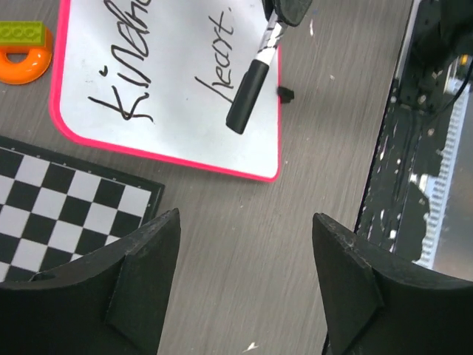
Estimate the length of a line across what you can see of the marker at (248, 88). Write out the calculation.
Real size ≈ 6.6 cm
Opposite edges: (232, 129), (278, 19)
Size in the image = sqrt((278 - 232)^2 + (129 - 19)^2) = 119 px
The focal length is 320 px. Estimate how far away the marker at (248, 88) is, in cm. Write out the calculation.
Depth = focal length * real size / size in the image = 320 * 6.6 / 119 = 17.7 cm
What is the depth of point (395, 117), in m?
0.512
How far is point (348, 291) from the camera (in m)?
0.095
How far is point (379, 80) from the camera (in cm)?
51.9
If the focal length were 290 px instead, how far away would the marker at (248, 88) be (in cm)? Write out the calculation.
Depth = focal length * real size / size in the image = 290 * 6.6 / 119 = 16.1 cm
